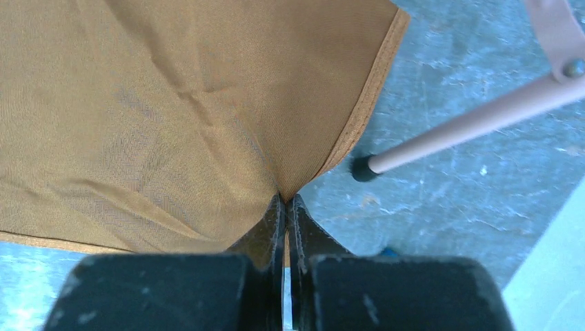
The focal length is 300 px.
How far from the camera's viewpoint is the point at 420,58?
22.7 cm

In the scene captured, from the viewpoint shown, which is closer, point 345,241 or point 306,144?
point 306,144

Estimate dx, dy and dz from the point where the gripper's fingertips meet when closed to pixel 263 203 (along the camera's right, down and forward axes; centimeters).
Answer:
(-1.7, 0.8, 5.0)

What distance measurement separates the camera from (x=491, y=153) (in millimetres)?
285

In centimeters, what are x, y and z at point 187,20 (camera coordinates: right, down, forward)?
(-5.9, -8.4, 17.1)

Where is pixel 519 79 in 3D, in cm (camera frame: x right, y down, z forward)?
(20.2, -7.7, 26.1)

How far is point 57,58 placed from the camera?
16.4 centimetres

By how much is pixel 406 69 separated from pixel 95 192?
23.6 centimetres

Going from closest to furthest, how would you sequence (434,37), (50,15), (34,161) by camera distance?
(50,15) < (34,161) < (434,37)

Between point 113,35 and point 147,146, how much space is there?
65mm

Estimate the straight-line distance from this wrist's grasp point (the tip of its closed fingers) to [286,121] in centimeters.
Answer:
5.8

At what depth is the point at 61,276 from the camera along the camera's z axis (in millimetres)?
216

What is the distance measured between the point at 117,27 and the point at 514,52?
298 mm

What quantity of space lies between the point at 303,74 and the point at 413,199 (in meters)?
0.17

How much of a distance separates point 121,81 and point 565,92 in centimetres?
21.0

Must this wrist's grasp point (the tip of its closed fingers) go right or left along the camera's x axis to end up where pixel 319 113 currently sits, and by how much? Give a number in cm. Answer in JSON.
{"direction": "right", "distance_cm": 1.9}

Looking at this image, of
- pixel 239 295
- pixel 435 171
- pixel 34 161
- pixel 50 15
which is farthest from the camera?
pixel 435 171

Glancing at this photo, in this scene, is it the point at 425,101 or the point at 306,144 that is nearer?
the point at 306,144

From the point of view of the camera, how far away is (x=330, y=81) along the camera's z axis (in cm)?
19.3

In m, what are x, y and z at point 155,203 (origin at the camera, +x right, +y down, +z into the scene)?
(-0.091, 0.025, 0.199)

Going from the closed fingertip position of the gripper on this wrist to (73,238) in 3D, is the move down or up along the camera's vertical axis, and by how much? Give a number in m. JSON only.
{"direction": "down", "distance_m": 0.033}

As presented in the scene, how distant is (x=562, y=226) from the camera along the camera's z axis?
36.1 cm

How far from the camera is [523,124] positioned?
0.28 metres

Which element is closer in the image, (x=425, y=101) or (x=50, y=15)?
(x=50, y=15)

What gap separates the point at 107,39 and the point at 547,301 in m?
0.59

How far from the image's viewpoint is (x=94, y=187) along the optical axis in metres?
0.19

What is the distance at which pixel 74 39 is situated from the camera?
163 millimetres
